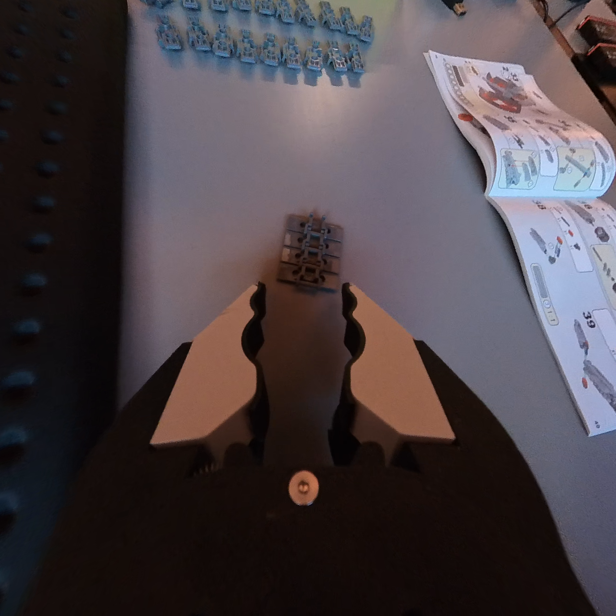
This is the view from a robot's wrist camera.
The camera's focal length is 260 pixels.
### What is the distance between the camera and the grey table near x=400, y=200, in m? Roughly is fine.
0.20

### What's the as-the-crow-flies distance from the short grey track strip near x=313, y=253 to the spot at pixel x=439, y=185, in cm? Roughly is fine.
13

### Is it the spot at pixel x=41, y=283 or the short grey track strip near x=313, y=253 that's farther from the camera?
short grey track strip near x=313, y=253

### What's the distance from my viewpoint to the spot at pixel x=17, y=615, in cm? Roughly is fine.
8

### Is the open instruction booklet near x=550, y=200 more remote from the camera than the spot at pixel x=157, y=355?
yes

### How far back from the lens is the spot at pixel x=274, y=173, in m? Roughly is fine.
0.19

